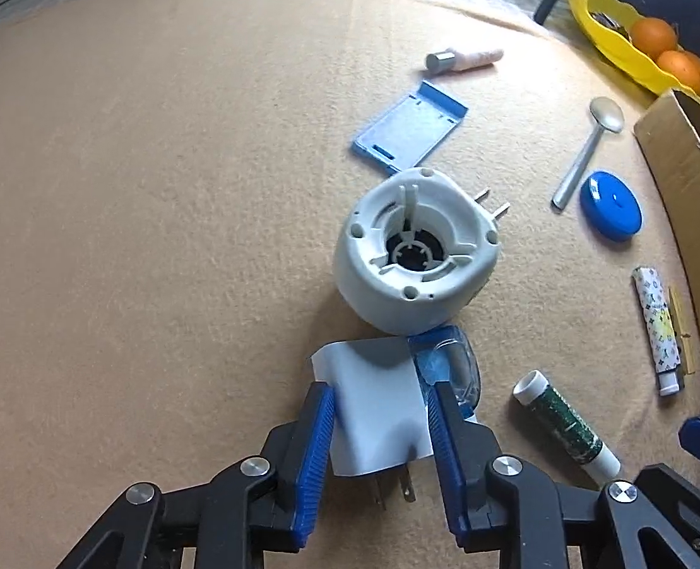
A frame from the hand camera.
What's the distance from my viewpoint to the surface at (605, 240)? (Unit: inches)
8.1 in.
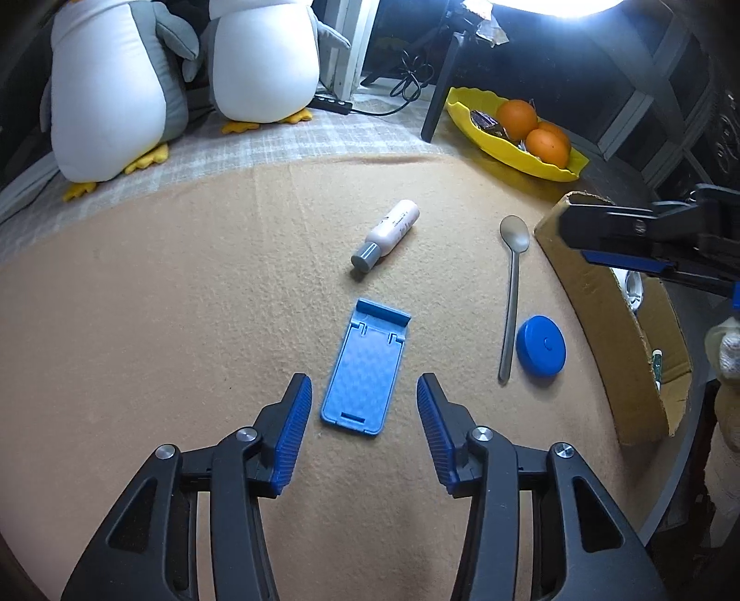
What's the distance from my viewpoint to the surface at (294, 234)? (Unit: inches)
7.8 in.
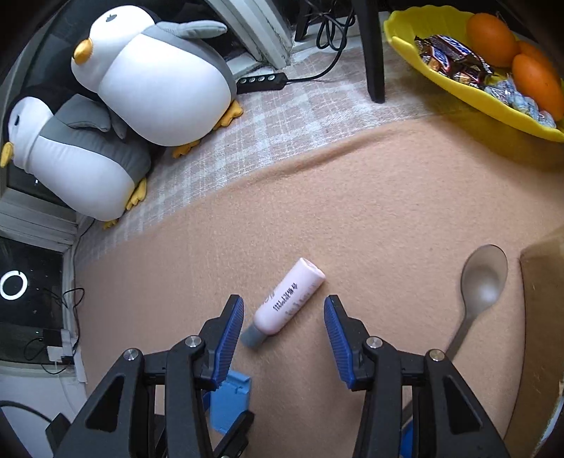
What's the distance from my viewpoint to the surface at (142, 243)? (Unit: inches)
9.1 in.
